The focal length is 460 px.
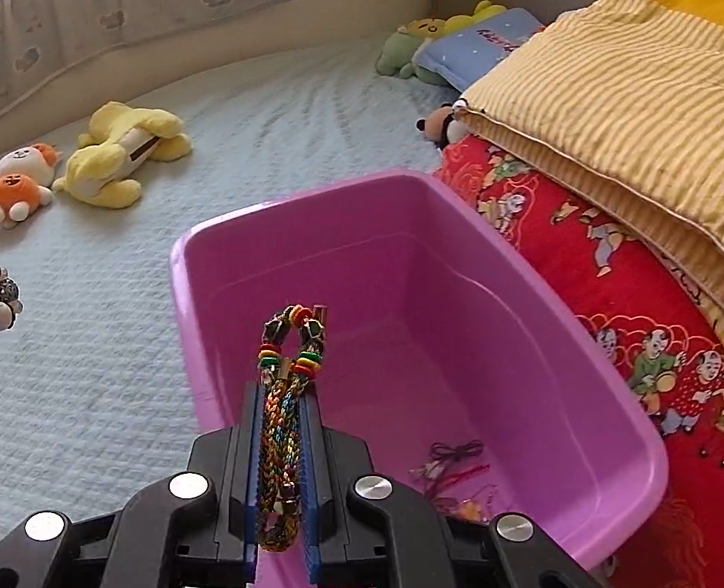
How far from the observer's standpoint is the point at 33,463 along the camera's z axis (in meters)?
0.374

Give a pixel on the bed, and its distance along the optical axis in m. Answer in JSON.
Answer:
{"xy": [67, 419], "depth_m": 0.417}

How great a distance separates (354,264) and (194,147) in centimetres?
52.3

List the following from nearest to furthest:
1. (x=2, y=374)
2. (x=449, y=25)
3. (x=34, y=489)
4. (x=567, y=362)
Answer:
(x=567, y=362) → (x=34, y=489) → (x=2, y=374) → (x=449, y=25)

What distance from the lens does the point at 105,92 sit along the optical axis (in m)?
0.953

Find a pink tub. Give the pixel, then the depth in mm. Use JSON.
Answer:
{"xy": [423, 322], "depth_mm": 492}

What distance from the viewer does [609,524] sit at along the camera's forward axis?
20.9 centimetres

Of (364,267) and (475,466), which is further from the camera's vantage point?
(364,267)

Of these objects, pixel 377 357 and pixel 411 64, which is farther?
pixel 411 64

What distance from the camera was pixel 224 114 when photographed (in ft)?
2.915

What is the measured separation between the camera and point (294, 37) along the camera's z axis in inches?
44.28

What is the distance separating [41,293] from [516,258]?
612 mm

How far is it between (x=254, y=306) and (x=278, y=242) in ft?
0.234

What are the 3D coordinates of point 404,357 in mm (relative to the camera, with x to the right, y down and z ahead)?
(48, 68, 496)

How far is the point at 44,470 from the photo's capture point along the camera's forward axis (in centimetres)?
37.2

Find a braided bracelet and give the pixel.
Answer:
(284, 426)

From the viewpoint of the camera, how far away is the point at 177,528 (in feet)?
0.207

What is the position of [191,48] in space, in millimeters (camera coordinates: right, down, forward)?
(-419, -649, 1009)

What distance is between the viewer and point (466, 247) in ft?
1.263

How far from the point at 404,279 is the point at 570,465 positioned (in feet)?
0.850
